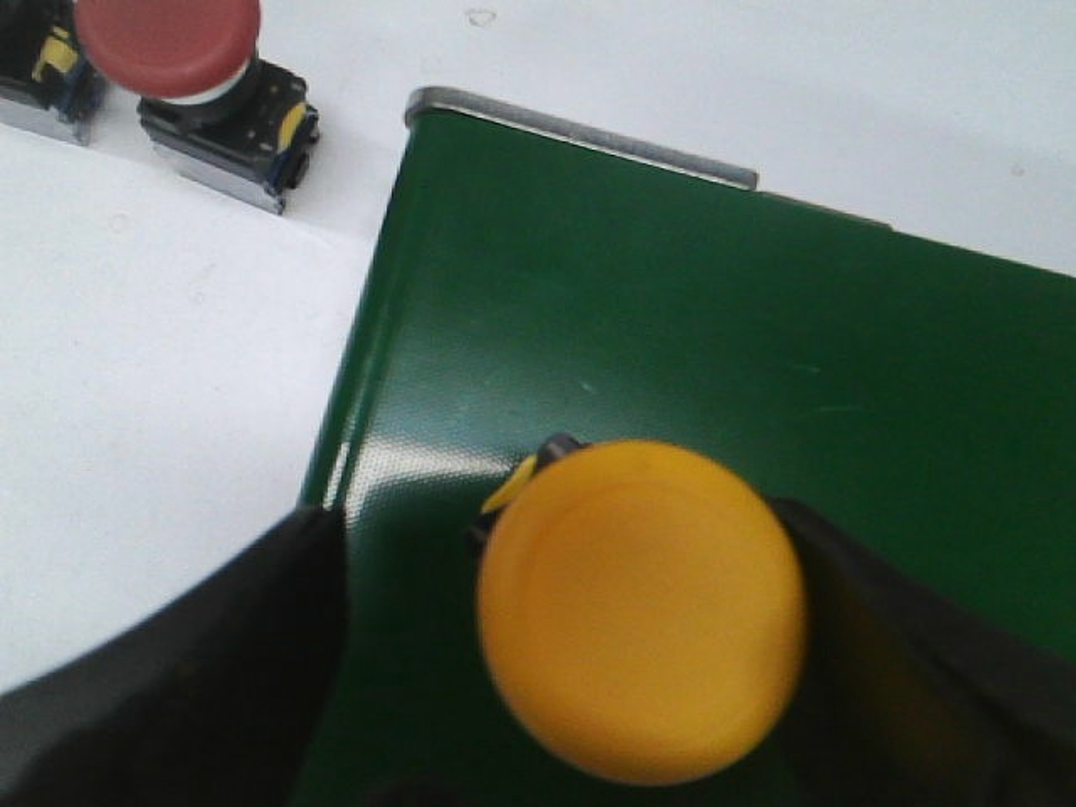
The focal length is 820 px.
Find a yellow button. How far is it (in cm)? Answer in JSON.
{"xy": [644, 606], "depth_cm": 10.1}
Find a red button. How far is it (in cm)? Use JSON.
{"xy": [162, 49], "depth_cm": 17.5}
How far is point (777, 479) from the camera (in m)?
0.176
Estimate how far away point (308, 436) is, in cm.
23.6
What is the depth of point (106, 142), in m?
0.247
